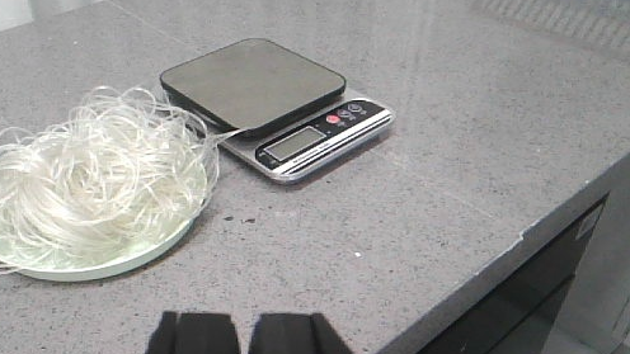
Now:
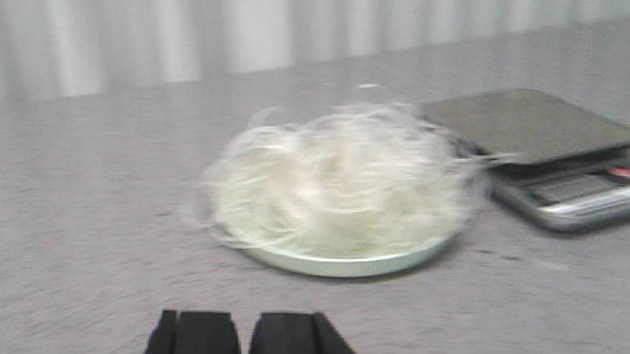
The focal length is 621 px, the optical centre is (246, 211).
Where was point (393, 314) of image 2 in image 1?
[155, 303]
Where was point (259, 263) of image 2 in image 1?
[24, 279]
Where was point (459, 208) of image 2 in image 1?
[200, 191]
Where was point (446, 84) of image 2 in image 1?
[190, 28]
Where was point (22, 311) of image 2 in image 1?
out of view
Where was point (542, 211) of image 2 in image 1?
[271, 173]
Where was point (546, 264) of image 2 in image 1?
[279, 221]
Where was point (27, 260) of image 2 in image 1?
out of view
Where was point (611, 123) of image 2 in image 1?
[323, 70]
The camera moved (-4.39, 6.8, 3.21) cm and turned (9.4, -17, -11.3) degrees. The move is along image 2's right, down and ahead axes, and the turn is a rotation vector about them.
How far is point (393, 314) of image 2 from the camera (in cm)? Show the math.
Match in image 1: (155, 303)
Lens distortion: small
Without the rotation = (155, 303) rotated by (-9.4, 17, 11.3) degrees = (313, 408)
Parallax in y = 408 - 314 = 94 px
Pixels from centre = 408 - 211 = 197 px
Depth = (focal length * move down - pixels from centre * move ahead) / parallax = (621 * 6.8 - 197 * 3.21) / 94 = (4222.8 - 632.37) / 94 = 3590.43 / 94 = 38.2 cm
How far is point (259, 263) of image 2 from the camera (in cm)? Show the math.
Match in image 1: (24, 279)
Lens distortion: small
Without the rotation = (24, 279) rotated by (-9.4, 17, 11.3) degrees = (195, 351)
Parallax in y = 351 - 263 = 88 px
Pixels from centre = 351 - 211 = 140 px
Depth = (focal length * move down - pixels from centre * move ahead) / parallax = (621 * 6.8 - 140 * 3.21) / 88 = (4222.8 - 449.4) / 88 = 3773.4 / 88 = 42.9 cm
